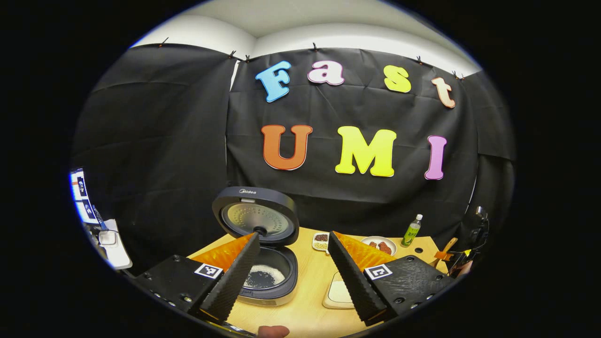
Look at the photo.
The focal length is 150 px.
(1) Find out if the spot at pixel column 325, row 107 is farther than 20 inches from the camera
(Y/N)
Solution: Y.
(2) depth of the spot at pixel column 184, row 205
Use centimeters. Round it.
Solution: 70
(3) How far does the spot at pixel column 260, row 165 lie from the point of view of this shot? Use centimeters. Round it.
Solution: 91
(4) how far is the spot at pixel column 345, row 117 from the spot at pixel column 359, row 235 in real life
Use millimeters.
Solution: 812
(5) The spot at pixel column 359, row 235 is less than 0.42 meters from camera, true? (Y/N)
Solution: N.
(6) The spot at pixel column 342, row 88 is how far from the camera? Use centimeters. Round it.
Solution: 72
